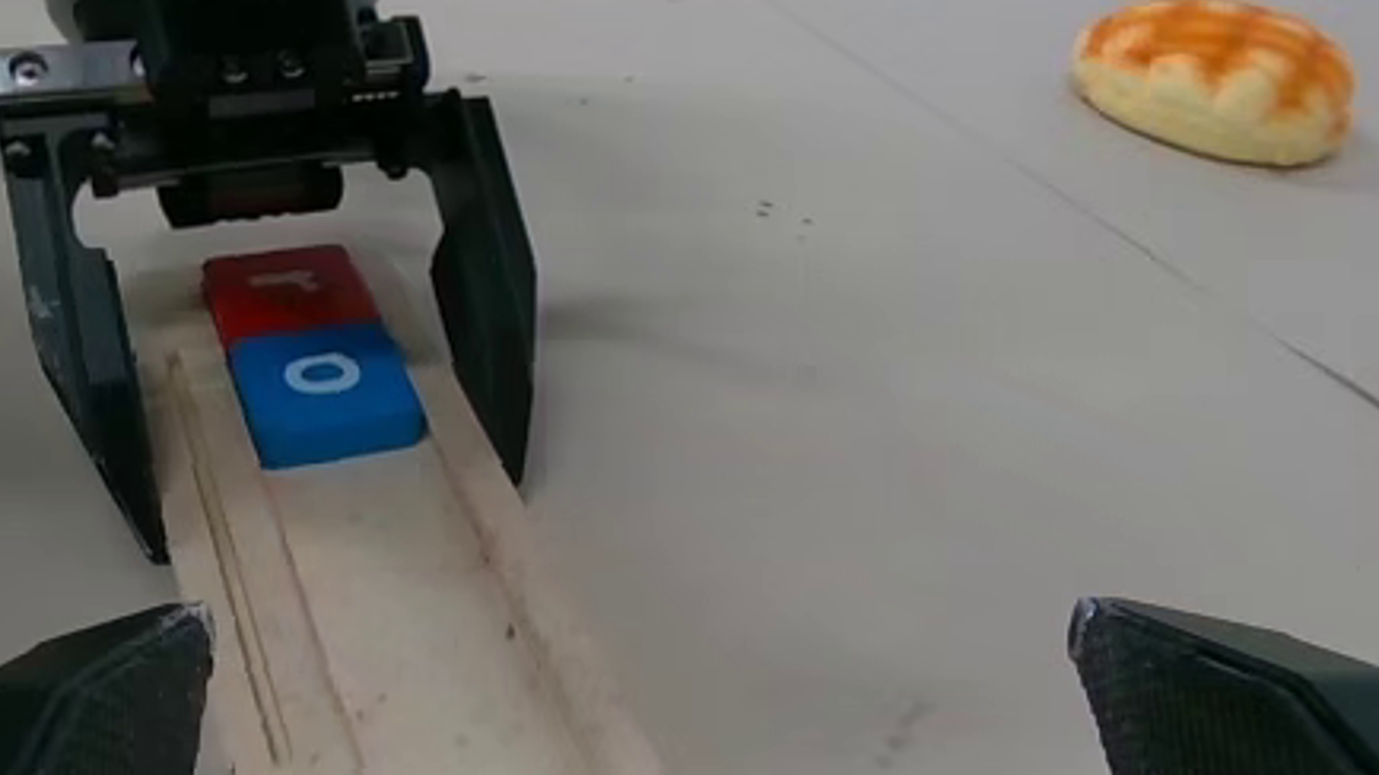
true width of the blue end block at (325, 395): 3 cm.
